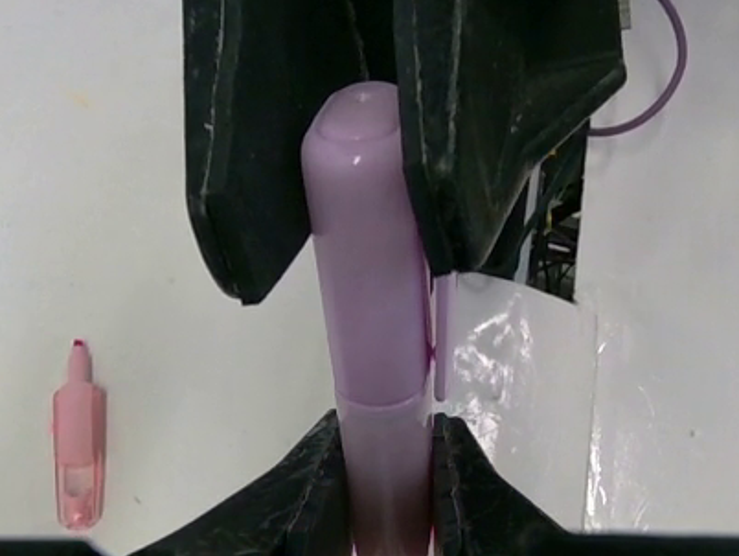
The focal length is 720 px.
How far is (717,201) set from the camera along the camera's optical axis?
0.589m

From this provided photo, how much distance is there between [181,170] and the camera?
54.2 cm

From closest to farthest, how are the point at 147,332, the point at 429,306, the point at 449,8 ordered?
the point at 449,8
the point at 429,306
the point at 147,332

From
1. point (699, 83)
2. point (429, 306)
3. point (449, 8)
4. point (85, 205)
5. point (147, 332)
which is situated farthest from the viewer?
point (699, 83)

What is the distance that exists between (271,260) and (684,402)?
48.2 cm

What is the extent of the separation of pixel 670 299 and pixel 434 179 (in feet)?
1.699

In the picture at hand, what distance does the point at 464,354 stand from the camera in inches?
19.23

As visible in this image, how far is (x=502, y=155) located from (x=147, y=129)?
507 mm

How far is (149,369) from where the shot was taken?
46.3cm

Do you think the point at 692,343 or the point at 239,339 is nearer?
the point at 239,339

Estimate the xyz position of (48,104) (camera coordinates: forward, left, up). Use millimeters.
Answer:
(558, 234, 126)

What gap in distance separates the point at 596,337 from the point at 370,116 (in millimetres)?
460

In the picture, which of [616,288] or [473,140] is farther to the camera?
[616,288]

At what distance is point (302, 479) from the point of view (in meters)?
0.101

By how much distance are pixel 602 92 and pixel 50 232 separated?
459 millimetres

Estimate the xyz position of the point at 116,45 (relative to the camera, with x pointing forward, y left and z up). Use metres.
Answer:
(0.594, 0.196, 0.180)

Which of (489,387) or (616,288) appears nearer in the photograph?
(489,387)

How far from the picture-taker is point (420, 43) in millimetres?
76

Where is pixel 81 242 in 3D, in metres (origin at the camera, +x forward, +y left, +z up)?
(0.503, 0.192, 0.023)

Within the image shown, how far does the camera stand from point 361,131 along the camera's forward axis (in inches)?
3.45

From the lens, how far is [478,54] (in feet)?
0.272

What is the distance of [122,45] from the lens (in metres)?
0.595

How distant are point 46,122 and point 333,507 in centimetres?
53.1
